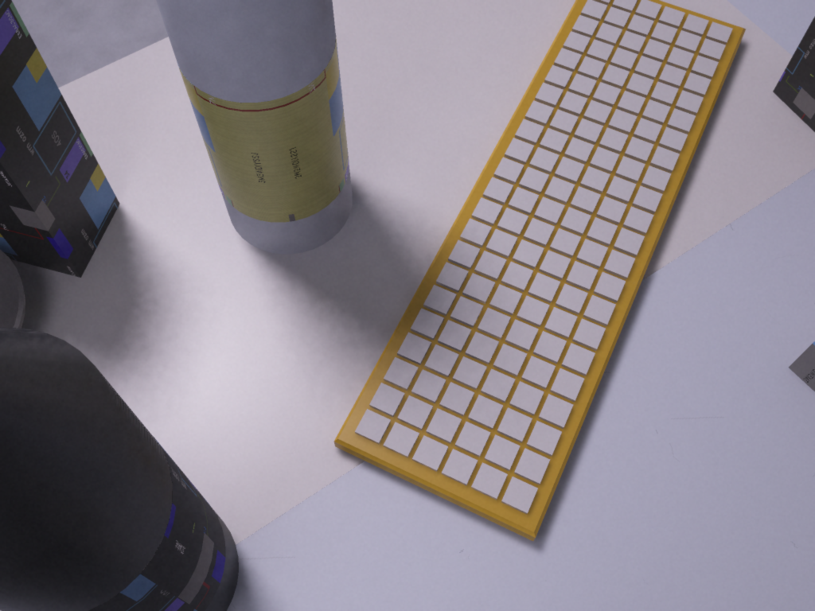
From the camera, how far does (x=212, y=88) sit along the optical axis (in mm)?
444

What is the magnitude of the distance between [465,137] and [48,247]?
0.298 metres

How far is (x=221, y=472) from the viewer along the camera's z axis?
0.516m

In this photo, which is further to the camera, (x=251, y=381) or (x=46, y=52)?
(x=46, y=52)

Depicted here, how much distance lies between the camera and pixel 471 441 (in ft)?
1.662

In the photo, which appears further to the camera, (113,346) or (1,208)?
(113,346)

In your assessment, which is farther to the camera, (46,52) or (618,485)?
(46,52)

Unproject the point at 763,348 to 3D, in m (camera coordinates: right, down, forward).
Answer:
(0.230, 0.028, 0.553)

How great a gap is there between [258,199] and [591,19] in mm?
312

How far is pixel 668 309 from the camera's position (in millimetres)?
566

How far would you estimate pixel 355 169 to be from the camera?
2.029 ft

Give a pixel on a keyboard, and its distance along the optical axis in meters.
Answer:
[543, 262], 0.563 meters

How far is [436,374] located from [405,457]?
0.056m

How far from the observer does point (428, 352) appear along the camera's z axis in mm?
537

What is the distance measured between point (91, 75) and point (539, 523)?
0.472 metres

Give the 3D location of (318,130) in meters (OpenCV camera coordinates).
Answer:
(-0.051, -0.101, 0.490)

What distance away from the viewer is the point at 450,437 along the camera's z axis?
0.508 metres

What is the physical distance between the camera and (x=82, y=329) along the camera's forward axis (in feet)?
1.836
